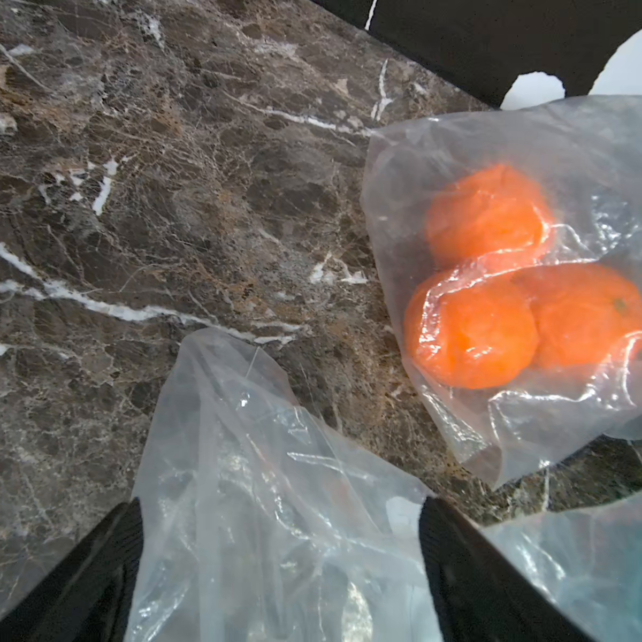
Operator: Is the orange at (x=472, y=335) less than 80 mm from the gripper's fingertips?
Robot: no
